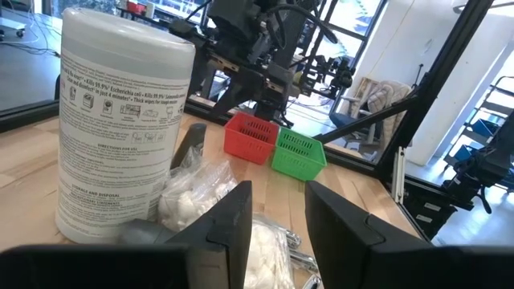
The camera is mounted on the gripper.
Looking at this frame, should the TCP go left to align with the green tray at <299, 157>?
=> no
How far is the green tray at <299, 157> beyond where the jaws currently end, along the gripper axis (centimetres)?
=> about 39.3 cm
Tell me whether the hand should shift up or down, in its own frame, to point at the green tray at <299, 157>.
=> down
